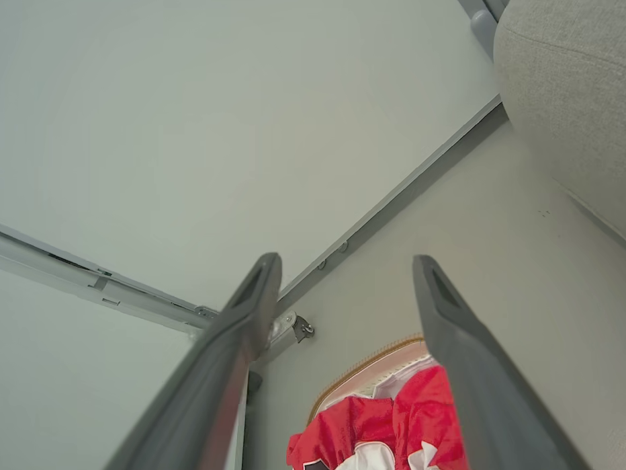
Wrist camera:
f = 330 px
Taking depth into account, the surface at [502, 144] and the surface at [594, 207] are 0.380 m apart.
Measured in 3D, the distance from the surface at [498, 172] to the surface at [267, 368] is 0.793 m.
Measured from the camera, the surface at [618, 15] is 0.204 m away.
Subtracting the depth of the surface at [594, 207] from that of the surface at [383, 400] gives 0.142 m.
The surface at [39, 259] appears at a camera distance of 0.738 m.
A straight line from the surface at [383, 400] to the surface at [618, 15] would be 0.494 m long.
